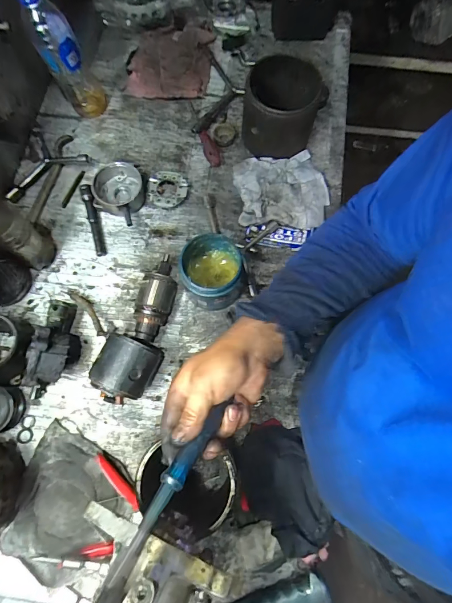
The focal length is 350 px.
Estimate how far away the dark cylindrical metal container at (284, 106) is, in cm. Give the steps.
Edges: (281, 54), (281, 159)
Actual size across the line of sight ≈ 17.7 cm
Apparent size = 159 - 54 = 105 px
Distance = focal length · actual size / apparent size = 350 · 17.7 / 105 = 59.0 cm
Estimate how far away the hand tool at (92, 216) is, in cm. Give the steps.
Edges: (84, 184), (103, 255)
Actual size across the line of sight ≈ 12.5 cm
Apparent size = √((103 - 84)² + (255 - 184)²) = 73 px
Distance = focal length · actual size / apparent size = 350 · 12.5 / 73 = 59.9 cm
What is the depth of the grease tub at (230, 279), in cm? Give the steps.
Edges: (211, 233), (211, 310)
Actual size across the line of sight ≈ 11.5 cm
Apparent size = 310 - 233 = 77 px
Distance = focal length · actual size / apparent size = 350 · 11.5 / 77 = 52.3 cm
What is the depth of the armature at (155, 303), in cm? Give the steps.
Edges: (169, 255), (141, 339)
Actual size across the line of sight ≈ 13.9 cm
Apparent size = √((169 - 141)² + (339 - 255)²) = 89 px
Distance = focal length · actual size / apparent size = 350 · 13.9 / 89 = 54.7 cm
